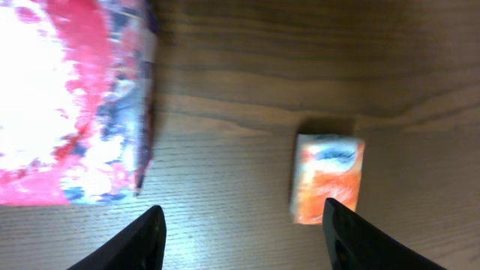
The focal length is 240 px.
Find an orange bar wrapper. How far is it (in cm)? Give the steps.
Pixel: (328, 156)
Edge pixels: (294, 177), (359, 183)
Size in the image = √((359 − 294)² + (183 − 177)²) = 65 px
Actual size ≈ 5.7 cm
Depth = focal length × actual size / size in the image = 240 × 5.7 / 65 = 21.0 cm
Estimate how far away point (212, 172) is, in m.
0.21
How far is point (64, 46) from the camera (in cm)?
11.6
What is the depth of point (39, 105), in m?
0.12
